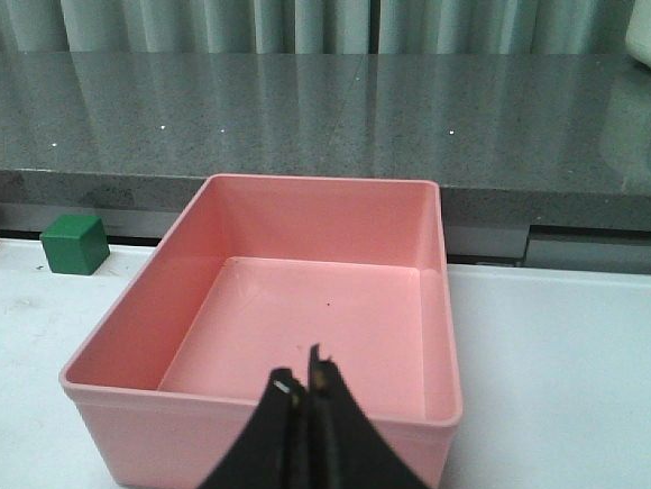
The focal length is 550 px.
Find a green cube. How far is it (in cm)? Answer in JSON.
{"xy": [75, 244], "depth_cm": 59.9}
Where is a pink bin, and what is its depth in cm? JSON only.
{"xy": [272, 266], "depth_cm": 61.2}
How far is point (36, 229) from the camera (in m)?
0.688
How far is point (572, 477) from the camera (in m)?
0.383
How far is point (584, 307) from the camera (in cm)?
54.0
